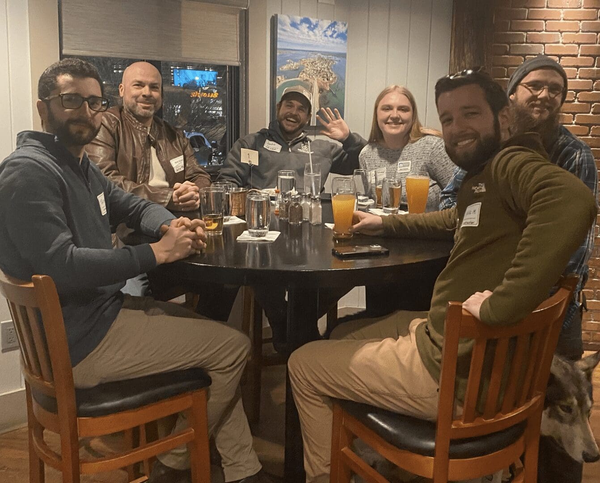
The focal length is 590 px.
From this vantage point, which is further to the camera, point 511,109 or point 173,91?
point 173,91

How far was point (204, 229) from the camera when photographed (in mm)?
2021

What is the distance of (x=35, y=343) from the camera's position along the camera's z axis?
1.49m

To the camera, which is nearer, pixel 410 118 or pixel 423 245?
pixel 423 245

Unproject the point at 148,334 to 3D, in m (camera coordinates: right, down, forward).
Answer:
(-0.44, 0.27, 1.72)

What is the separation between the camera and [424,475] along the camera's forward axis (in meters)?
1.40

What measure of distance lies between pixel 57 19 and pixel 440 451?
240 centimetres

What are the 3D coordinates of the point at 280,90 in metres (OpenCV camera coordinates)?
(-0.12, -0.94, 3.67)

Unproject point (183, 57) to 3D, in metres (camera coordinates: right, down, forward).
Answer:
(-0.66, -1.04, 3.32)

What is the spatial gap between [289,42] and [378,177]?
1488 millimetres

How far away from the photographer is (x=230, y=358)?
1811 mm

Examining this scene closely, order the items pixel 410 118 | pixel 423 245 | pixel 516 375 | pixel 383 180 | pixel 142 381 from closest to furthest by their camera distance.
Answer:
pixel 516 375
pixel 142 381
pixel 423 245
pixel 383 180
pixel 410 118

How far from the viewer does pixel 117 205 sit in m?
2.11

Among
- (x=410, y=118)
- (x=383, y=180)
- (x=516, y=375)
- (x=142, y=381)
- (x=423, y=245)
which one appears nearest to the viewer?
(x=516, y=375)

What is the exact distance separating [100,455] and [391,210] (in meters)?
1.55

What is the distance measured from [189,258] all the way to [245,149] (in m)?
1.73

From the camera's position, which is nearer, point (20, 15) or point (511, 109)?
point (511, 109)

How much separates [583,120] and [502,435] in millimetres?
2853

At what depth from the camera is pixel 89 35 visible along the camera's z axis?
2.88 metres

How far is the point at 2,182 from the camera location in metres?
1.52

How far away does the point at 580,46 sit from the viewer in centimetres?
363

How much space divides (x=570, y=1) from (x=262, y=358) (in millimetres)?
2886

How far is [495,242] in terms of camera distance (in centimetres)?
140
